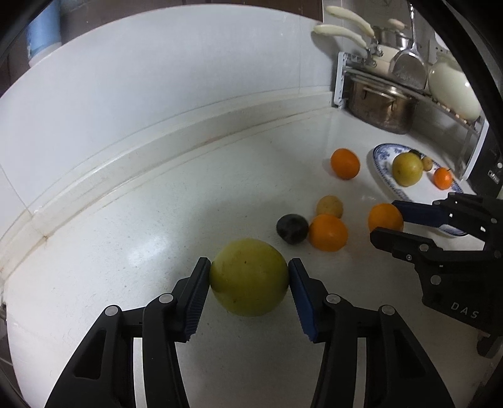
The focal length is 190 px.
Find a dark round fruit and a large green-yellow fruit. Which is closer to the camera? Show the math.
Dark round fruit: pixel (292, 227), depth: about 15.5 cm
Large green-yellow fruit: pixel (248, 274), depth: about 9.3 cm
Compare the depths: 9.3 < 15.5
Answer: large green-yellow fruit
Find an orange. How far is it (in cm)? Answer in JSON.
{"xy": [327, 230], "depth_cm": 14.5}
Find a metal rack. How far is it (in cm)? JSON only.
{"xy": [350, 64], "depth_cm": 32.9}
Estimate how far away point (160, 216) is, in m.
0.20
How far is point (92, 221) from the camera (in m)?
0.20
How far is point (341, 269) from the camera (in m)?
0.15
